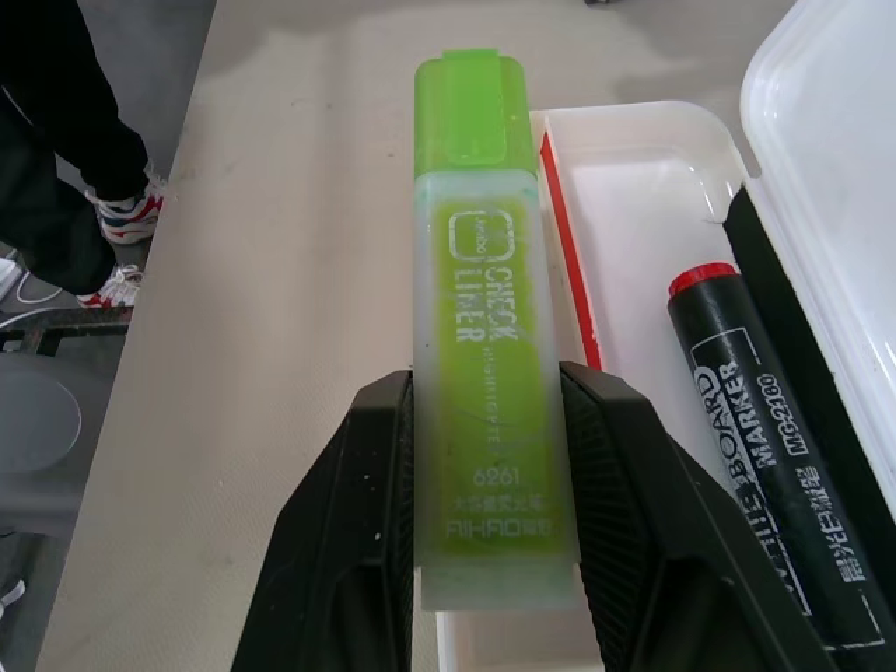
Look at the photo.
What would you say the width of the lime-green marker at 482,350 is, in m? 0.023m
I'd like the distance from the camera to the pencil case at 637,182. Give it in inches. 6.5in
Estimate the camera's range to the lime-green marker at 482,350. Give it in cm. 8.9cm
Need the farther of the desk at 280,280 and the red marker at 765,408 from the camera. the desk
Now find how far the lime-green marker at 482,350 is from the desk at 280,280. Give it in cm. 9.7cm
